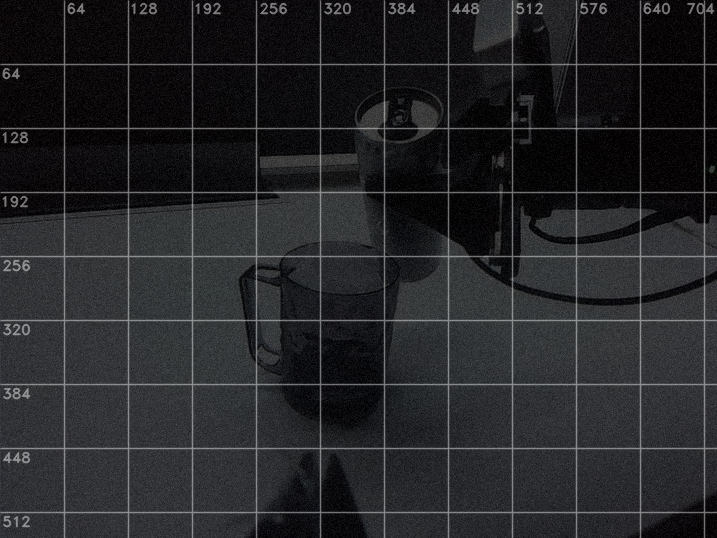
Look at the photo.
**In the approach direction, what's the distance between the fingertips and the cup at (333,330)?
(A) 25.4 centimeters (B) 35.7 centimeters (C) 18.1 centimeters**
C

